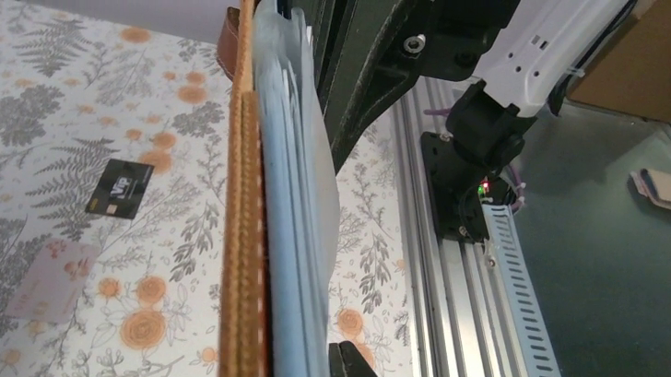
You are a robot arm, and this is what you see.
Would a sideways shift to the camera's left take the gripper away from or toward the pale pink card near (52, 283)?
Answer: Toward.
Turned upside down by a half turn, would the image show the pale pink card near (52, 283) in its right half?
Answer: Yes.
